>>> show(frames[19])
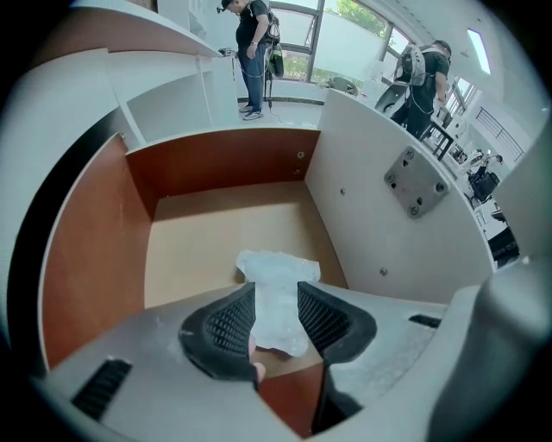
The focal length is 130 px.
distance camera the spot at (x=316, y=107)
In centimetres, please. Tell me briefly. Around 202.7 cm.
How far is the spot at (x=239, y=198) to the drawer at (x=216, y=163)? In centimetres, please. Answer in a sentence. I get 6.4 cm.
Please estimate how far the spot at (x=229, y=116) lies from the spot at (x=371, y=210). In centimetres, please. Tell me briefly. Somewhere around 162.1 cm.
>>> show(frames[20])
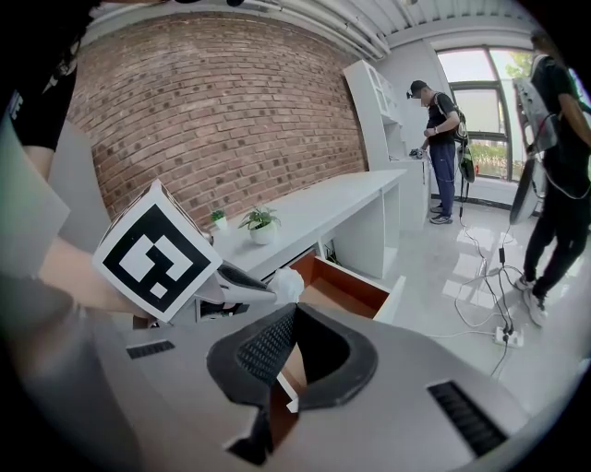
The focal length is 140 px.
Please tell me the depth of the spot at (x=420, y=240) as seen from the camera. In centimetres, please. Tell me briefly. Maybe 116.4 cm.
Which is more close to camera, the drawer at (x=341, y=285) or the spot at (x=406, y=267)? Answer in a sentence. Pretty sure it's the drawer at (x=341, y=285).
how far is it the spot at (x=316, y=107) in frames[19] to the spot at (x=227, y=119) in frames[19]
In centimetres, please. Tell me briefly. Estimated: 192.0 cm.
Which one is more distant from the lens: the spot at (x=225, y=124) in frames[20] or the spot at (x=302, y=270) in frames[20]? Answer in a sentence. That's the spot at (x=225, y=124) in frames[20].
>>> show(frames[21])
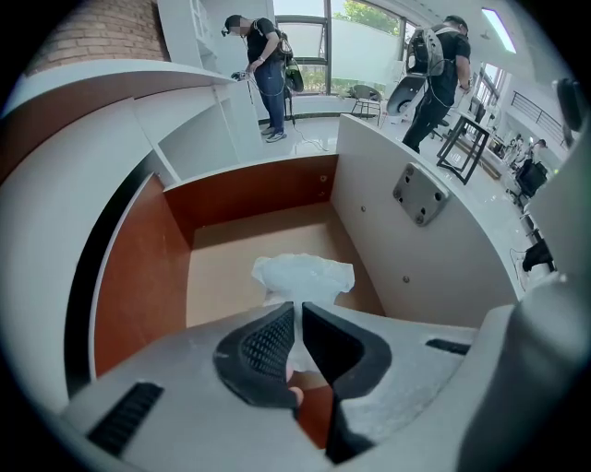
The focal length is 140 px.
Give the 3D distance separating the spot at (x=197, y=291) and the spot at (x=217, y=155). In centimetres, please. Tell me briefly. Approximately 67.6 cm.
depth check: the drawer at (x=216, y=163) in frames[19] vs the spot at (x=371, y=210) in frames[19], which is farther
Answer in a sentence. The drawer at (x=216, y=163) in frames[19] is further away.
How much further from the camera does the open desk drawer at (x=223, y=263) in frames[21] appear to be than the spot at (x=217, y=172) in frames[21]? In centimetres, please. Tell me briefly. About 3.2 cm.
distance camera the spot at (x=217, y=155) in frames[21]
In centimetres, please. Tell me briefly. 58.4 cm.
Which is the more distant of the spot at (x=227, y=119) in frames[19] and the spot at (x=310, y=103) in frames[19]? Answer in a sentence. I'd go with the spot at (x=310, y=103) in frames[19].
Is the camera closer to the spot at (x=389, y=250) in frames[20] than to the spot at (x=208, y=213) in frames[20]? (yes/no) No
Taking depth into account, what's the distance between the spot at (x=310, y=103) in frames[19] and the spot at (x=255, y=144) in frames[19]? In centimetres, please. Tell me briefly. Around 305.8 cm, point to point.
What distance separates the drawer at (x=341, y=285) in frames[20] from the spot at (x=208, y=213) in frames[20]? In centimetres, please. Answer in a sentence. It's about 75.0 cm.
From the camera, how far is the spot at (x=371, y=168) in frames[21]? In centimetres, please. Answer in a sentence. It's roughly 13.1 cm from the lens.
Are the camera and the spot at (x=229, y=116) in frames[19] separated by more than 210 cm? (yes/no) No
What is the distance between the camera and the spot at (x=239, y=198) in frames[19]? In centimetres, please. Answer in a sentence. The depth is 20.6 cm.
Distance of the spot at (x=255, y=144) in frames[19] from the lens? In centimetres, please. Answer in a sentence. That's 16.1 cm.
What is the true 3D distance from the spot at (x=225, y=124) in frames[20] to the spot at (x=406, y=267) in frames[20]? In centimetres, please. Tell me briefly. Close to 163.7 cm.
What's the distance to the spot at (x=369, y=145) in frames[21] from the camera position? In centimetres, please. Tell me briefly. 12.2 cm, roughly.
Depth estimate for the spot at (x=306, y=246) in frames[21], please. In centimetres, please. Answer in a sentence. Its depth is about 21.8 cm.
